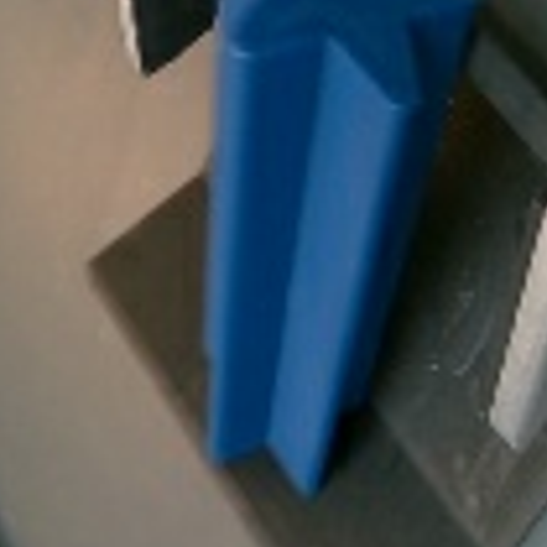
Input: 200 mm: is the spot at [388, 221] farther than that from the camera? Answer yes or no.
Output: no
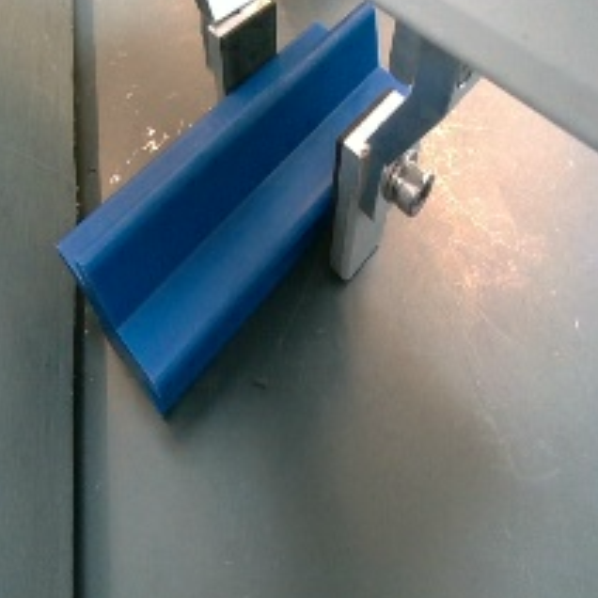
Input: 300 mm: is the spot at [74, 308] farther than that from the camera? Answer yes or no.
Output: no
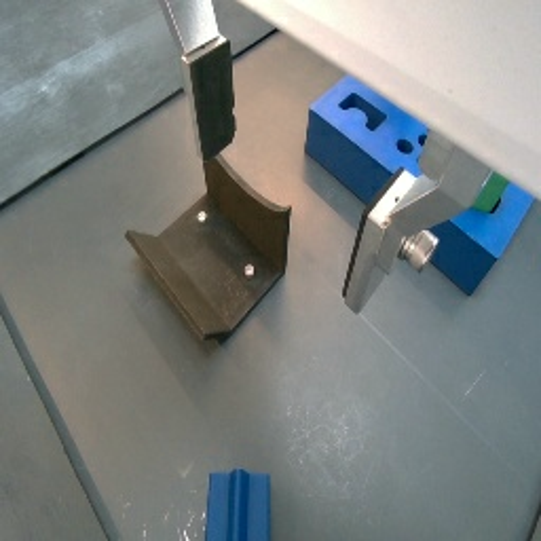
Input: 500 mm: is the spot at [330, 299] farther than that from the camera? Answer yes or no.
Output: no
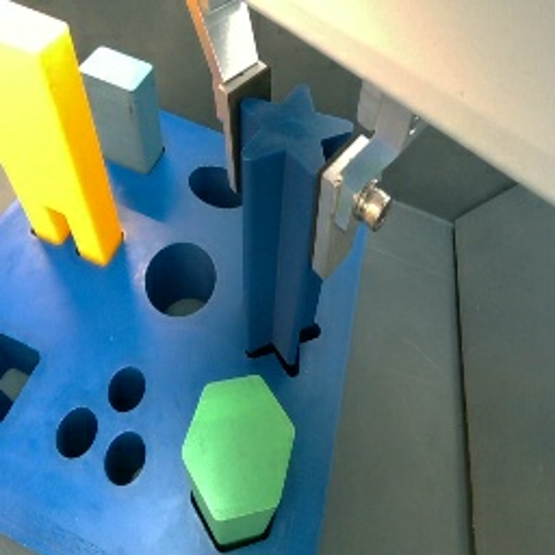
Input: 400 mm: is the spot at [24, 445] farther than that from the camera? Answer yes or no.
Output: no
